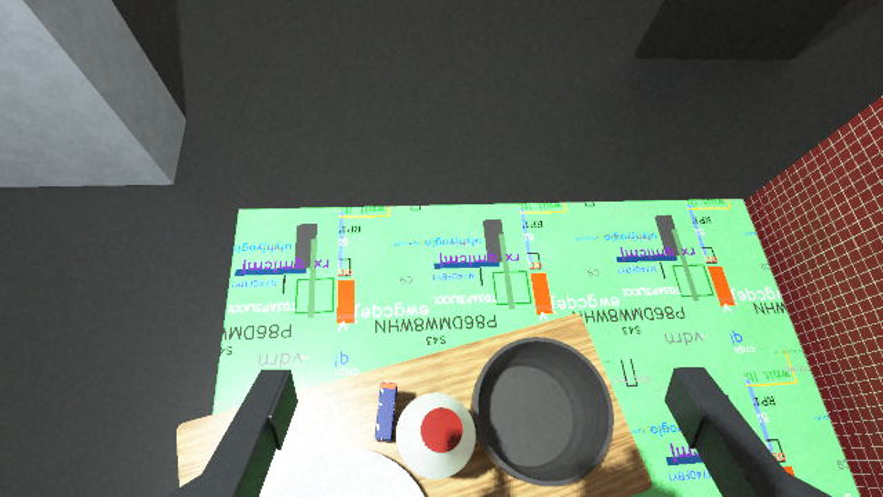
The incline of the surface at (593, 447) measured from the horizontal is 86 deg.
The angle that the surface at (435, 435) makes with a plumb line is 90 deg.
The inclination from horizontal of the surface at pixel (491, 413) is 0 deg.
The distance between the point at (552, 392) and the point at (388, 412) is 0.200m.
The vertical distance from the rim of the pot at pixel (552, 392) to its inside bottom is 0.072m.
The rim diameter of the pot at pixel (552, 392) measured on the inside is 0.131m.
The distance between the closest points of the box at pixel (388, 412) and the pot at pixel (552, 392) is 0.077m.
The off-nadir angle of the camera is 25 deg.
